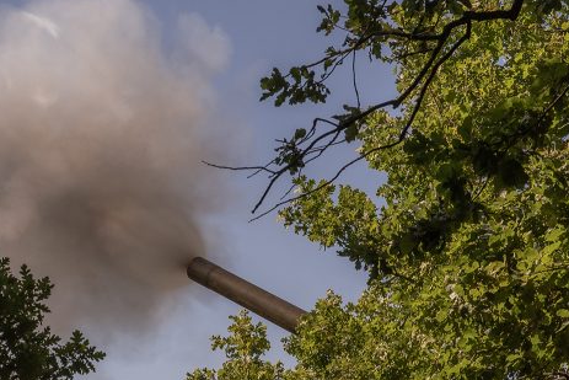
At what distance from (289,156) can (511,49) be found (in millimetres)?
9657

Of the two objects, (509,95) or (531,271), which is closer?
(531,271)

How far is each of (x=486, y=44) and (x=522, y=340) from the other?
3.48m

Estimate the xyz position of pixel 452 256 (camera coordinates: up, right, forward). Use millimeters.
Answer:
(-721, 1779, 10876)

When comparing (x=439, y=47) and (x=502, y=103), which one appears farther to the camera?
(x=502, y=103)

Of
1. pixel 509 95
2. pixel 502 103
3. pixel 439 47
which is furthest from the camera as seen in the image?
pixel 509 95

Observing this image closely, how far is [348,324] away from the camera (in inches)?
712

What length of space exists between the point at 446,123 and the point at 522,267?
3.73 metres

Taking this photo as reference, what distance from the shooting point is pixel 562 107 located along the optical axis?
7.66m

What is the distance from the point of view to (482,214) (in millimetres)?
9477

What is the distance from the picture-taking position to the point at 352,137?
5.35 meters

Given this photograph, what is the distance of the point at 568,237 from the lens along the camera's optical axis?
946cm

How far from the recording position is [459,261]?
34.0 feet

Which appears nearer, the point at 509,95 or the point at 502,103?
the point at 502,103

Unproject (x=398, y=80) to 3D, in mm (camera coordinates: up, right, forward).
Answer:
(1810, 1876, 17136)

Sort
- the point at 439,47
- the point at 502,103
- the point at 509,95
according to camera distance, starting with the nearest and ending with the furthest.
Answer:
1. the point at 439,47
2. the point at 502,103
3. the point at 509,95

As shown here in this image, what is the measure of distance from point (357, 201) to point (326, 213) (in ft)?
1.89

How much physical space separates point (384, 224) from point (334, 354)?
3.96 meters

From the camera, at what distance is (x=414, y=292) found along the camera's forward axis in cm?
1282

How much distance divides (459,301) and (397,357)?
2356 millimetres

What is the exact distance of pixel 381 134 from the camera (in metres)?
16.9

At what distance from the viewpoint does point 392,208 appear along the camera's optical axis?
15.1 meters

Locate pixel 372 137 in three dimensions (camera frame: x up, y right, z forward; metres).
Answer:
(0.87, 1.45, 16.95)
